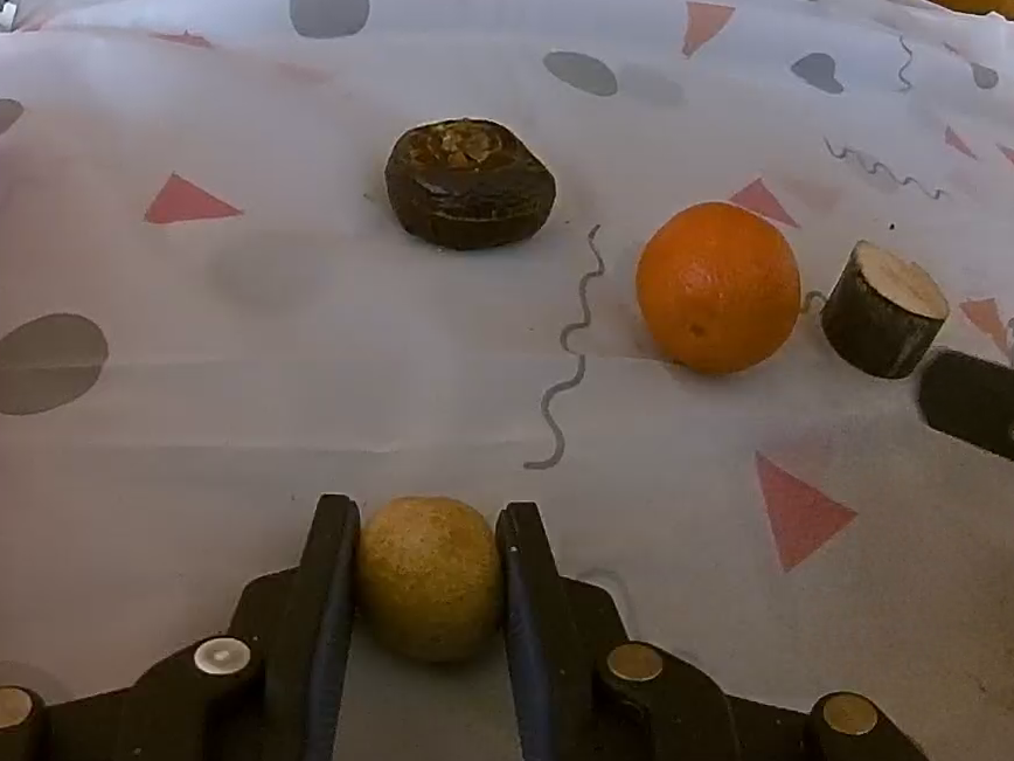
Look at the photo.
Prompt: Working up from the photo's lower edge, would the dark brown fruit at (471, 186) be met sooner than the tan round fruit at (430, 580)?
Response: no

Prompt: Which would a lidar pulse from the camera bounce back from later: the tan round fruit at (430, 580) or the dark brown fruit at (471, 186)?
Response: the dark brown fruit

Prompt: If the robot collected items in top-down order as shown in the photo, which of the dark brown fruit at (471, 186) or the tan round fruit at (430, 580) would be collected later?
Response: the tan round fruit

